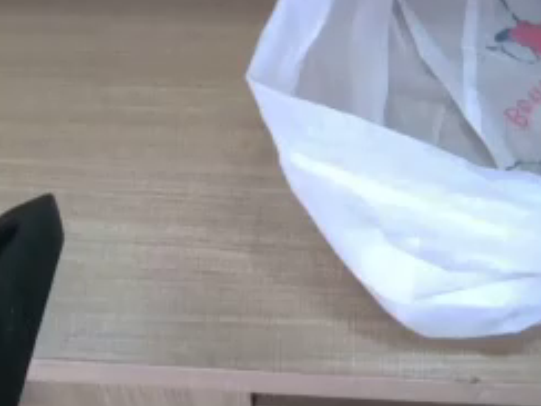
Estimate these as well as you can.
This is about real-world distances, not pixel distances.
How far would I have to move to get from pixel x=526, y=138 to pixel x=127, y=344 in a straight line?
They're about 0.272 meters apart.
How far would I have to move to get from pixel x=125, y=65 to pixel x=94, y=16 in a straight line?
They're about 0.057 meters apart.
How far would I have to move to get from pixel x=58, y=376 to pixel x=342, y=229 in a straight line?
They're about 0.169 meters apart.
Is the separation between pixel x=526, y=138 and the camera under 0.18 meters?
no
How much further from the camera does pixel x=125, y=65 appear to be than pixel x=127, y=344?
It's 0.123 meters deeper.
